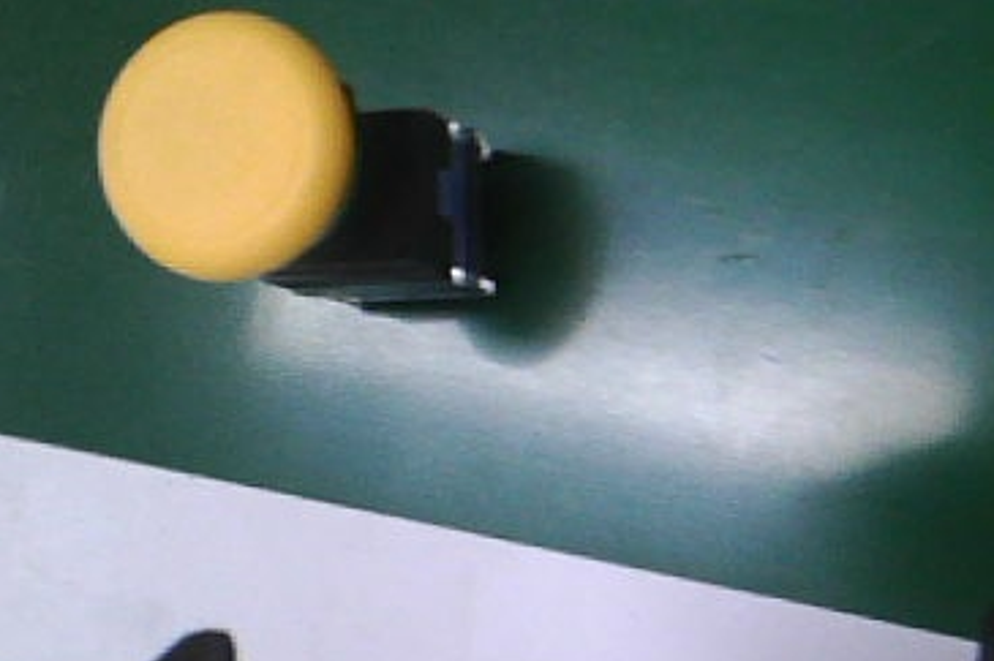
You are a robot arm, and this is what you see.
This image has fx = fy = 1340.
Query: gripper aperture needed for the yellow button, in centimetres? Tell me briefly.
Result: Roughly 3.6 cm.
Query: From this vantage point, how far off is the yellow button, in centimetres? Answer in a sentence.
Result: That's 18.1 cm.
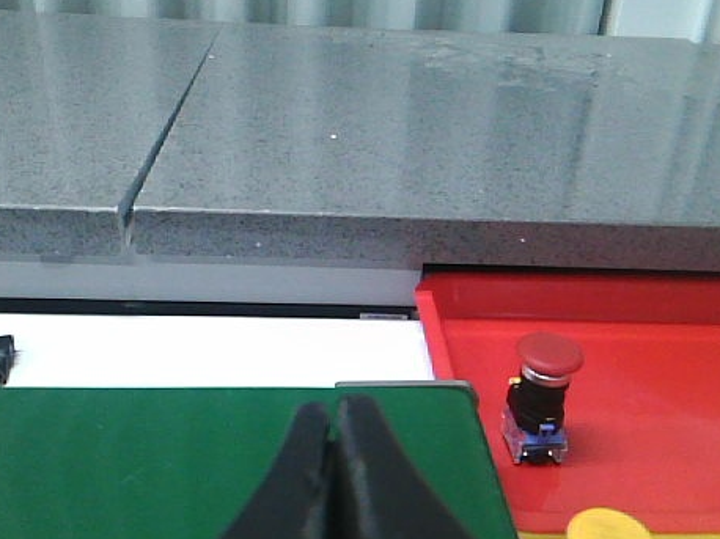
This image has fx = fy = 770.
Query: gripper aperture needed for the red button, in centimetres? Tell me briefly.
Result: Roughly 3.6 cm.
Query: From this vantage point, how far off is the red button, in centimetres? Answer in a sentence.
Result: That's 45.1 cm.
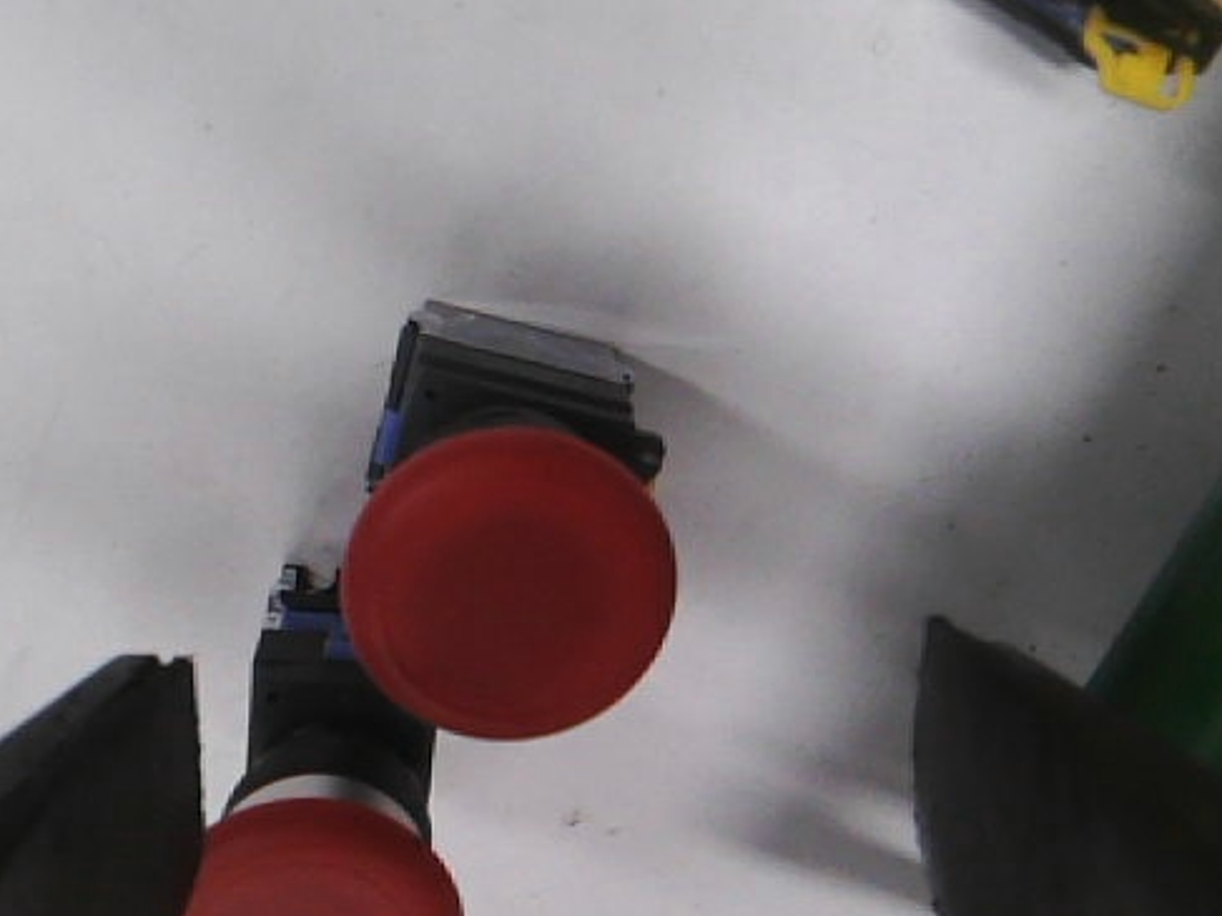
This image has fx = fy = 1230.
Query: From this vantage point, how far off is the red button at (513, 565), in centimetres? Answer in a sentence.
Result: That's 13.8 cm.
